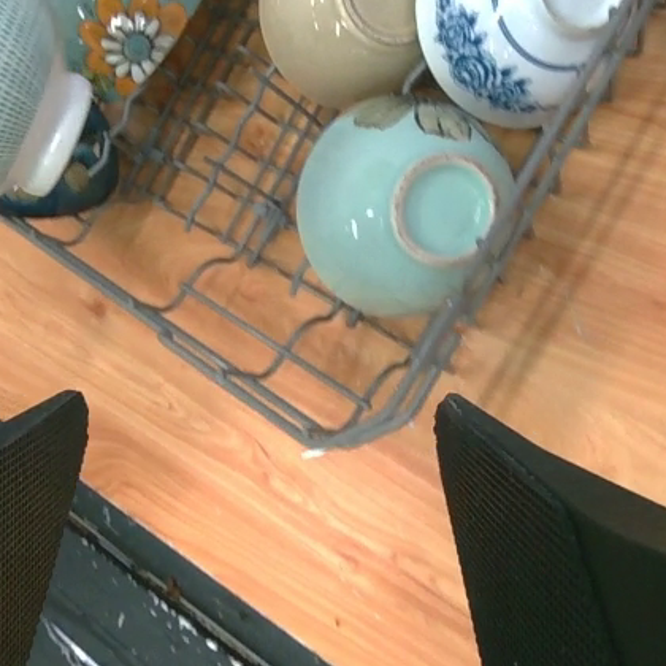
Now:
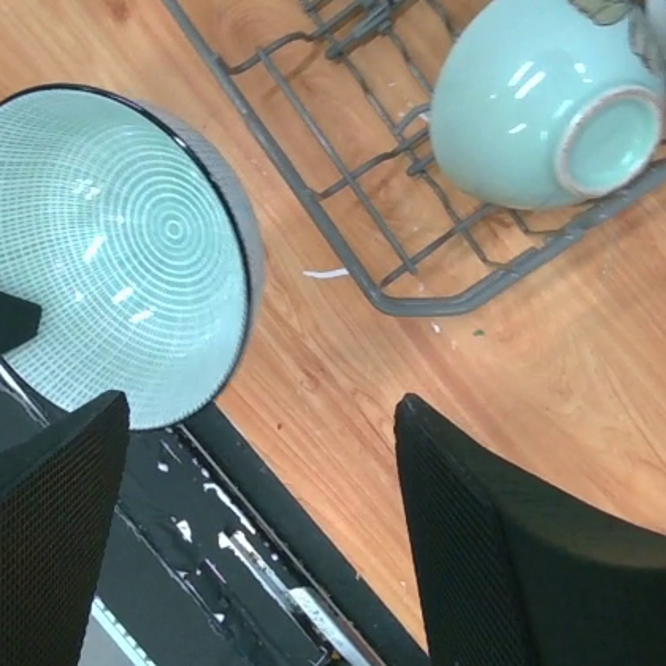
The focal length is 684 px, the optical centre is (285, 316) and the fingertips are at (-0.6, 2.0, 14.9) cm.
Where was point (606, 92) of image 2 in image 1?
[407, 170]
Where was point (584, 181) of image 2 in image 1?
[447, 251]
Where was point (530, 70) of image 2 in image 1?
[355, 187]
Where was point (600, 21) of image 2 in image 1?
[385, 125]
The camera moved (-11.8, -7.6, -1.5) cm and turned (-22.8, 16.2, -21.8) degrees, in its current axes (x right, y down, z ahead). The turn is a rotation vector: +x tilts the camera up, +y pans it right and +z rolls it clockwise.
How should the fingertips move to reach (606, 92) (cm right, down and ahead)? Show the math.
Same point in image 1: (407, 170)
Lens distortion: small
Without the rotation = (407, 170) rotated by (22.8, -16.2, 21.8) degrees = (328, -116)
Disparity in x = 328 - 606 = -278 px
Pixels from centre = 328 - 285 = 43 px
Depth = (focal length * move right - pixels from centre * move ahead) / disparity = (684 * (-11.8) - 43 * (-1.5)) / (-278) = (-8071.2 - (-64.5)) / (-278) = -8006.7 / (-278) = 28.8 cm
Right of the camera ~ 13.7 cm
Down from the camera ~ -9.5 cm
Offset = (right, down, depth) - fingertips = (13.7, -9.5, 28.8) - (-0.6, 2.0, 14.9) = (14.3, -11.5, 13.9) cm
Between the fingers? no
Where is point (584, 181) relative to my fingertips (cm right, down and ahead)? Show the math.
Same point in image 1: (447, 251)
Lens distortion: small
Without the rotation = (447, 251) rotated by (22.8, -16.2, 21.8) degrees = (328, -2)
Disparity in x = 328 - 584 = -256 px
Pixels from centre = 328 - 285 = 43 px
Depth = (focal length * move right - pixels from centre * move ahead) / disparity = (684 * (-11.8) - 43 * (-1.5)) / (-256) = (-8071.2 - (-64.5)) / (-256) = -8006.7 / (-256) = 31.3 cm
Right of the camera = (x - centre x) * depth / focal length = (584 - 285) * 31.3 / 684 = 13.7 cm
Down from the camera = (y - centre y) * depth / focal length = (181 - 316) * 31.3 / 684 = -6.2 cm
Offset = (right, down, depth) - fingertips = (13.7, -6.2, 31.3) - (-0.6, 2.0, 14.9) = (14.3, -8.2, 16.4) cm
Between the fingers? no
